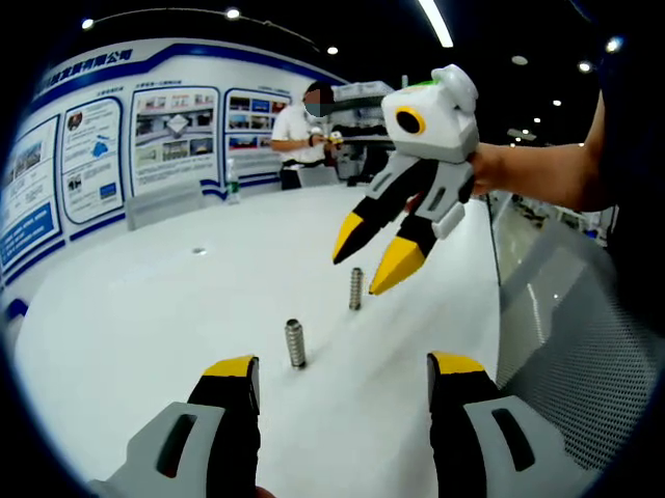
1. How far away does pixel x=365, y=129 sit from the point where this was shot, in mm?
The distance between the lens and pixel x=365, y=129 is 2270 mm.
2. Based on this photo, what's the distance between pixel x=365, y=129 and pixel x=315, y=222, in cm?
Measured point to point, pixel x=365, y=129 and pixel x=315, y=222 are 215.5 cm apart.
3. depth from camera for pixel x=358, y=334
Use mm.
Pixel x=358, y=334 sits 242 mm from the camera.
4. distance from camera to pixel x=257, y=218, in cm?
From the lens, pixel x=257, y=218 is about 70.4 cm away.
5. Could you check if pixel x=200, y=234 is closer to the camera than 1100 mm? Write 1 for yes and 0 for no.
1
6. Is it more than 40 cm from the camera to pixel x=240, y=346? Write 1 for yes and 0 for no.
0
